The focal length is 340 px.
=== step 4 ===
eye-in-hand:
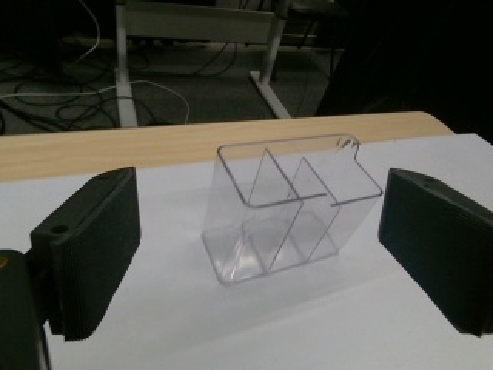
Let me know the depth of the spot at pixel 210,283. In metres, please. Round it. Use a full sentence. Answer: In camera coordinates, the spot at pixel 210,283 has a depth of 0.3 meters.
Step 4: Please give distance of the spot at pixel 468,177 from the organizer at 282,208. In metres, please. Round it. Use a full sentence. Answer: The actual distance between the spot at pixel 468,177 and the organizer at 282,208 is close to 0.4 meters.
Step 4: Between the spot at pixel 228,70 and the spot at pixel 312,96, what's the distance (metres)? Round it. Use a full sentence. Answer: A straight line from the spot at pixel 228,70 to the spot at pixel 312,96 would be 0.5 meters long.
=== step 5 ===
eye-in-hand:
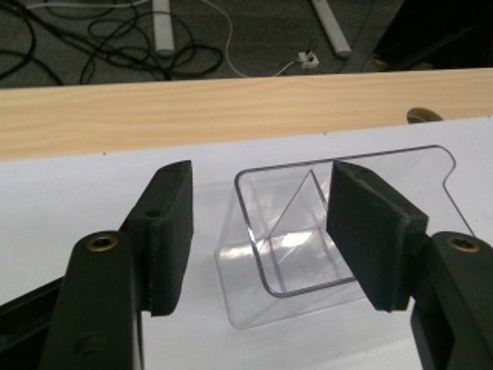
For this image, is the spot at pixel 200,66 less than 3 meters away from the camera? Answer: Yes
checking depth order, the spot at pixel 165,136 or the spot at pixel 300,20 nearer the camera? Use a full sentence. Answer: The spot at pixel 165,136 and the spot at pixel 300,20 differ in depth, and the closer of them is the spot at pixel 165,136.
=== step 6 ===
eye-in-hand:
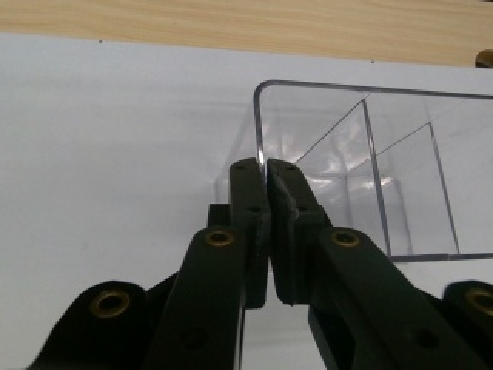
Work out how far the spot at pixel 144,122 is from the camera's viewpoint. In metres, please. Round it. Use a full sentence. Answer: The spot at pixel 144,122 lies at roughly 0.2 meters from the camera.
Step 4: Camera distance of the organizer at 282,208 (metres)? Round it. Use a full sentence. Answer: Relative to the camera, the organizer at 282,208 sits at a depth of 0.2 meters.
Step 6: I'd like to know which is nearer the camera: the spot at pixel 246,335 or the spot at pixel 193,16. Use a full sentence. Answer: Looking at the spot at pixel 246,335 and the spot at pixel 193,16, what sits nearer the lens is the spot at pixel 246,335.
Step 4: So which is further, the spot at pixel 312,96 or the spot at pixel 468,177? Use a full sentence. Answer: Measured from the camera, the farther of the spot at pixel 312,96 and the spot at pixel 468,177 is the spot at pixel 312,96.
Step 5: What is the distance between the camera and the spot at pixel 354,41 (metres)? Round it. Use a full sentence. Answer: The distance from the camera to the spot at pixel 354,41 is 1.5 meters.
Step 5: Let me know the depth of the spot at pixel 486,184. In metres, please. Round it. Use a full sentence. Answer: The camera sees the spot at pixel 486,184 at a depth of 0.3 meters.
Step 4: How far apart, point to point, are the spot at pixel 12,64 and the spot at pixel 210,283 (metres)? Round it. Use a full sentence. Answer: The real-world distance between the spot at pixel 12,64 and the spot at pixel 210,283 is approximately 1.7 meters.
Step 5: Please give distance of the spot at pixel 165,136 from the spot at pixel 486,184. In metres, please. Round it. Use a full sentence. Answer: The spot at pixel 165,136 and the spot at pixel 486,184 sit about 0.3 meters from each other.
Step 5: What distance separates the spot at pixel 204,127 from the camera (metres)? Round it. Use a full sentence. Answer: The camera sees the spot at pixel 204,127 at a depth of 0.3 meters.
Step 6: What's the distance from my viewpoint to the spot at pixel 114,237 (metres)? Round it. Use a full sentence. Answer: The spot at pixel 114,237 sits 0.2 meters from the camera.
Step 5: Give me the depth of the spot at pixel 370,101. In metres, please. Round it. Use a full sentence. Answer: From where the picture was taken, the spot at pixel 370,101 is about 0.4 meters away.
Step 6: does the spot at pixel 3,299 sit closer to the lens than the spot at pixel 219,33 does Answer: Yes
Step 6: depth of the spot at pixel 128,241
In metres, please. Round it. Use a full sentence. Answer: Relative to the camera, the spot at pixel 128,241 sits at a depth of 0.2 meters.
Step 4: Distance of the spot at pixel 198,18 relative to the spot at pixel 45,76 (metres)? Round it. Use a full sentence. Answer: The estimated distance from the spot at pixel 198,18 to the spot at pixel 45,76 is 0.7 meters.
